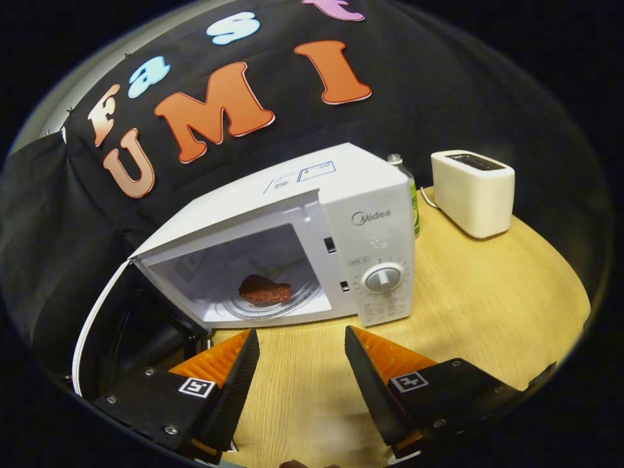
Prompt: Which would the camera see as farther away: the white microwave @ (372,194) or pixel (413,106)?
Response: Pixel (413,106), it's more distant.

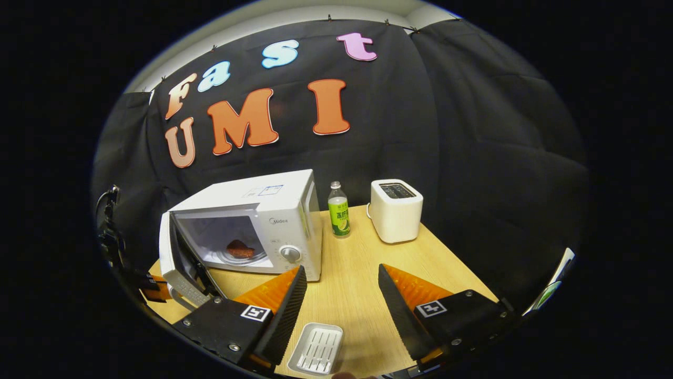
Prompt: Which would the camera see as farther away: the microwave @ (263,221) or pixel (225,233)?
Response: Pixel (225,233), it's more distant.

